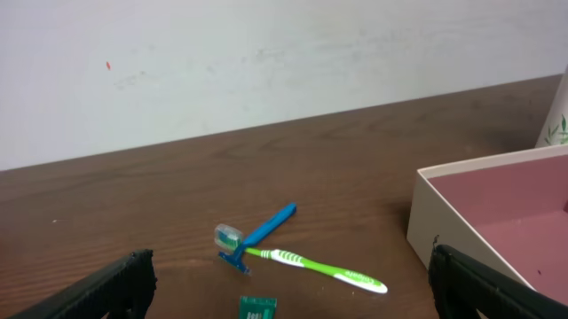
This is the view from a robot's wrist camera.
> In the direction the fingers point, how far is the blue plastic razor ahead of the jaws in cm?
15.8 cm
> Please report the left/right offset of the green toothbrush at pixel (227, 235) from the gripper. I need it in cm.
Left by 6.5 cm
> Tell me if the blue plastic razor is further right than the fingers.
No
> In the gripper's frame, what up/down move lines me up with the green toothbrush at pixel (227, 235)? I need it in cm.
Down by 14.3 cm
